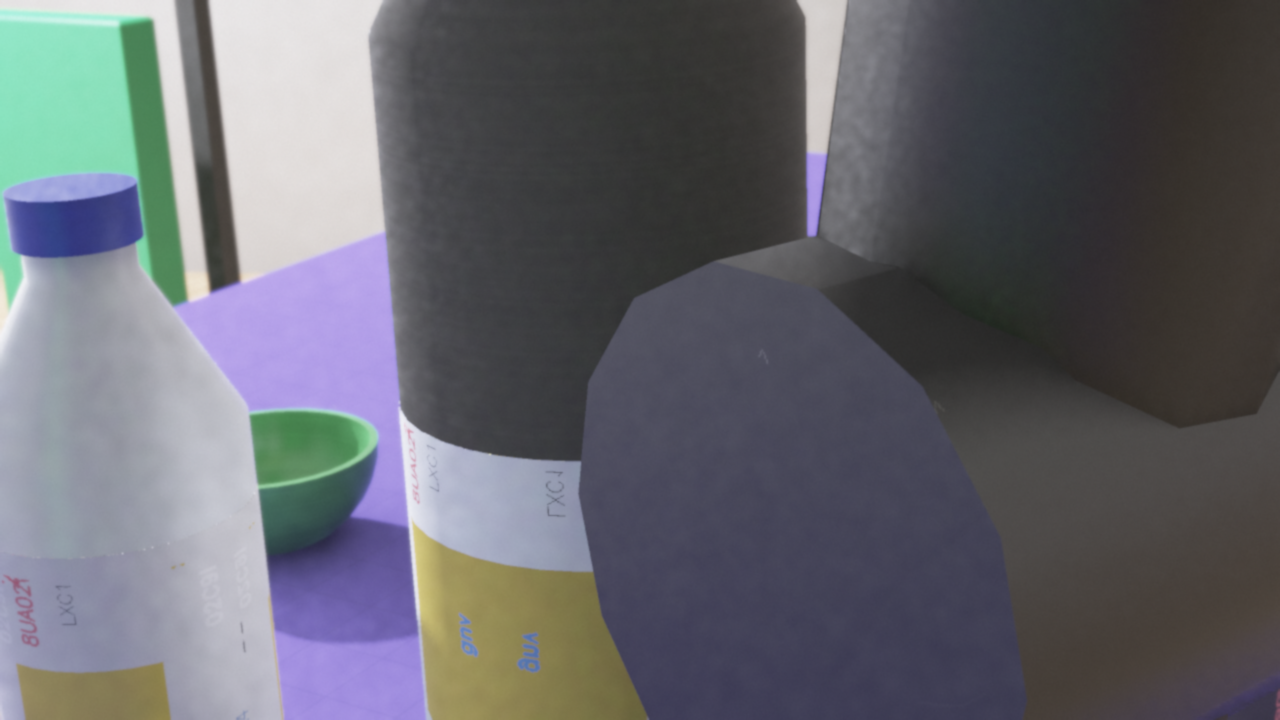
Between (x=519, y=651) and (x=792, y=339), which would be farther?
(x=519, y=651)

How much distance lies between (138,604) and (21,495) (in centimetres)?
3.6

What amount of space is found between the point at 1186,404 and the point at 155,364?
0.813 feet

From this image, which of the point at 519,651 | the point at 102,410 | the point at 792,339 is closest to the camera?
the point at 792,339

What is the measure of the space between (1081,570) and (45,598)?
10.29 inches

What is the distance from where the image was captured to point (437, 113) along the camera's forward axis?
32.9 cm

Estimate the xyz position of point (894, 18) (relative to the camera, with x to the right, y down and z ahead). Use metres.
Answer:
(0.035, -0.046, 0.241)

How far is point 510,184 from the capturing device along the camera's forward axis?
32.6 centimetres

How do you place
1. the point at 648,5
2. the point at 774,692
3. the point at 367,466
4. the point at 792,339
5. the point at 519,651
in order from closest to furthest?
the point at 792,339, the point at 774,692, the point at 648,5, the point at 519,651, the point at 367,466

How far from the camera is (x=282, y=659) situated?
0.600 metres

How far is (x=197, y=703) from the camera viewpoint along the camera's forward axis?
1.386ft

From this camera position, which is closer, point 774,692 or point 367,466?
point 774,692

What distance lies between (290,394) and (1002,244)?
0.661 m

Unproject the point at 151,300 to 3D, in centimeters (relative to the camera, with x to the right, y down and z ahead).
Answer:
(-11.4, -1.4, 41.5)

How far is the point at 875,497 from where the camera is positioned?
241 millimetres

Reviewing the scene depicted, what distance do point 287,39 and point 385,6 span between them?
3.216 m

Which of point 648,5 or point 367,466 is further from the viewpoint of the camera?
point 367,466

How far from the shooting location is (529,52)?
31.7 centimetres

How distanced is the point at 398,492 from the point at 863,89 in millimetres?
512

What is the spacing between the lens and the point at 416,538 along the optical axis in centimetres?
37.4

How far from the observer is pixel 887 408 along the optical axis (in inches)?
9.26

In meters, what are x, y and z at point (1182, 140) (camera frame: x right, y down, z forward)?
(0.070, -0.028, 0.228)

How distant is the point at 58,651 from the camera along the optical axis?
0.410 m
